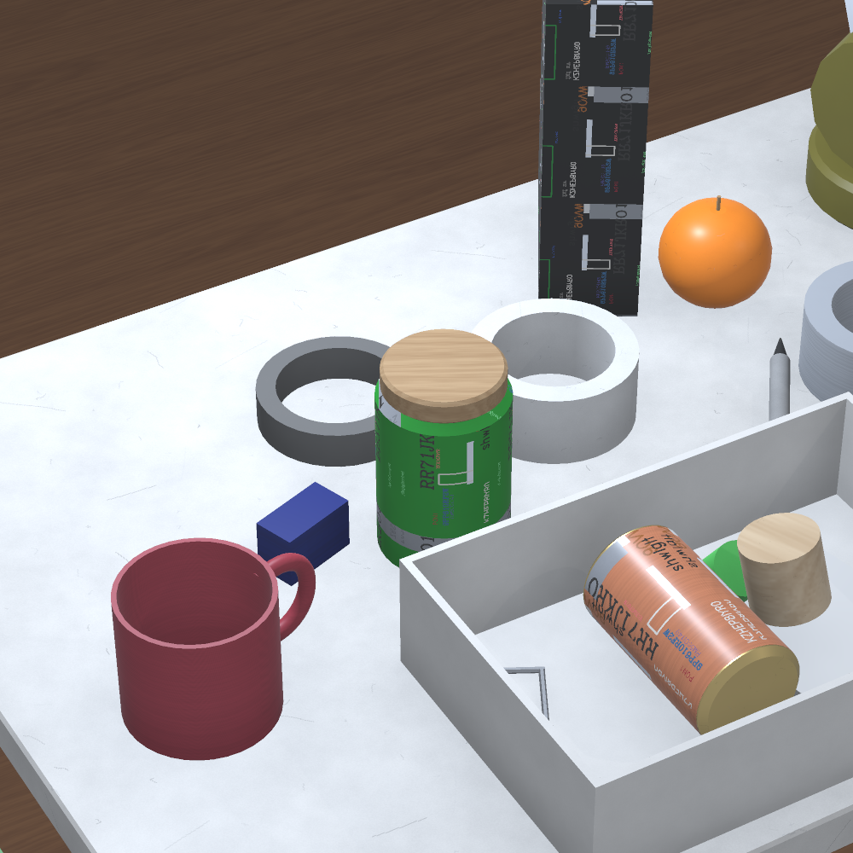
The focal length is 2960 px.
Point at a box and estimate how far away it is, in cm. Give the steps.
Location: (593, 150)
Edges: (539, 153), (645, 158)
Size in the image = sqrt((645 - 539)^2 + (158 - 153)^2) = 106 px
Real size ≈ 6.6 cm
Distance from the camera = focal length * real size / size in the image = 2960 * 6.6 / 106 = 184.3 cm
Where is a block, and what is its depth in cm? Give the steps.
Location: (305, 528)
Edges: (285, 502), (326, 560)
Size in the image = sqrt((326 - 285)^2 + (560 - 502)^2) = 71 px
Real size ≈ 4.2 cm
Distance from the camera = focal length * real size / size in the image = 2960 * 4.2 / 71 = 175.1 cm
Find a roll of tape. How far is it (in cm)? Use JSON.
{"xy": [304, 371], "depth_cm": 184.8}
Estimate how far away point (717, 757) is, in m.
1.51
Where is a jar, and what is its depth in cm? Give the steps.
Location: (441, 440)
Edges: (443, 329), (443, 542)
Size in the image = 542 - 329 = 213 px
Real size ≈ 12.1 cm
Distance from the camera = focal length * real size / size in the image = 2960 * 12.1 / 213 = 168.2 cm
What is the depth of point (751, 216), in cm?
189.0
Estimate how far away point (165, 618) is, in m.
1.64
